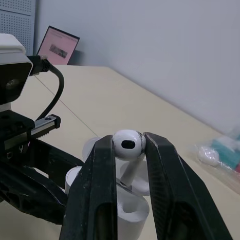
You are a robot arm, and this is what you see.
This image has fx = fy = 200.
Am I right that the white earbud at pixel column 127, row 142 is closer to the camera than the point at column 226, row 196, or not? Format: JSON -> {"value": true}
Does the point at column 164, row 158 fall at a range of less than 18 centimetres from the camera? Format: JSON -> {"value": true}
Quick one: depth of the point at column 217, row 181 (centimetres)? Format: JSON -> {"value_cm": 43.9}
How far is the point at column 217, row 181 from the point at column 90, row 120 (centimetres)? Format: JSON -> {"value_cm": 31.6}
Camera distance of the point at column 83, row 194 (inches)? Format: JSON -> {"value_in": 2.4}
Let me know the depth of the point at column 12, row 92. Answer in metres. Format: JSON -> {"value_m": 0.143}
